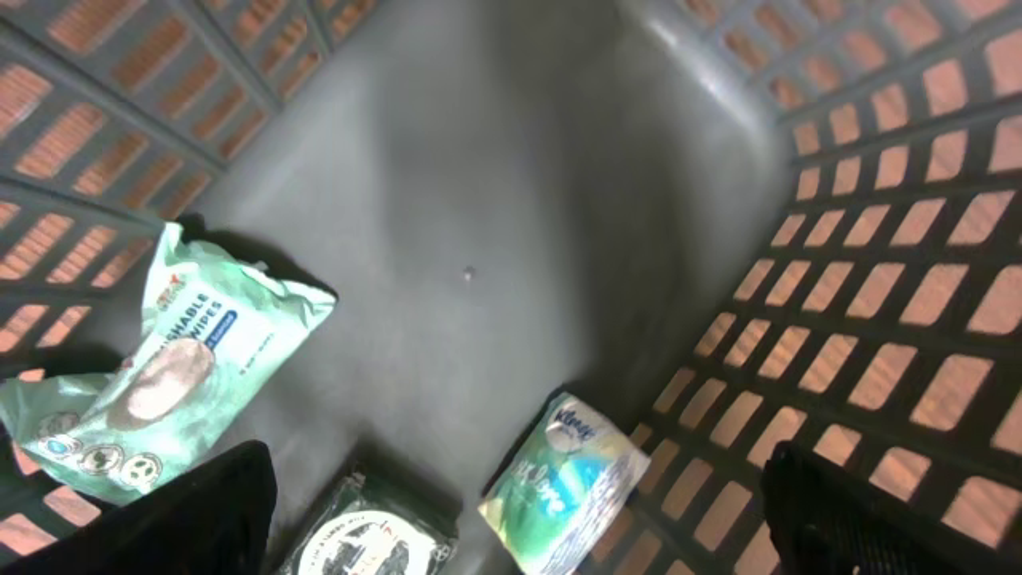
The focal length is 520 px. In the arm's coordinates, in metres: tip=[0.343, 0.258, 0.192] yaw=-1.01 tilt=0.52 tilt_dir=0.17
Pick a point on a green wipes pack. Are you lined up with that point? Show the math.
Green wipes pack: at (115, 430)
Going straight down, the gripper lands at: (440, 362)
Gap right in the image ≈ -0.130 m
Gap up in the image ≈ -0.020 m
Image right, in the arm's axes = (cos(yaw), sin(yaw)) = (cos(-1.01), sin(-1.01)) = (0.532, -0.847)
Image up, in the arm's axes = (-sin(yaw), cos(yaw)) = (0.847, 0.532)
Move = gap right × image right + gap up × image up = -0.130 × (0.532, -0.847) + (-0.020) × (0.847, 0.532) = (-0.086, 0.099) m
New position = tip + move = (0.343, 0.258) + (-0.086, 0.099) = (0.257, 0.357) m
Length of the move = √((-0.086)² + 0.099²) = 0.131 m
Lined up (within 0.02 m)? 0.131 ≥ 0.02, so no
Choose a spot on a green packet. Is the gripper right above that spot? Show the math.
Green packet: at (377, 534)
Going straight down, the gripper lands at: (440, 362)
Gap right in the image ≈ -0.029 m
Gap up in the image ≈ -0.075 m
Image right, in the arm's axes = (cos(yaw), sin(yaw)) = (cos(-1.01), sin(-1.01)) = (0.532, -0.847)
Image up, in the arm's axes = (-sin(yaw), cos(yaw)) = (0.847, 0.532)
Move = gap right × image right + gap up × image up = -0.029 × (0.532, -0.847) + (-0.075) × (0.847, 0.532) = (-0.079, -0.015) m
New position = tip + move = (0.343, 0.258) + (-0.079, -0.015) = (0.264, 0.243) m
Length of the move = √((-0.079)² + (-0.015)²) = 0.080 m
Lined up (within 0.02 m)? 0.080 ≥ 0.02, so no
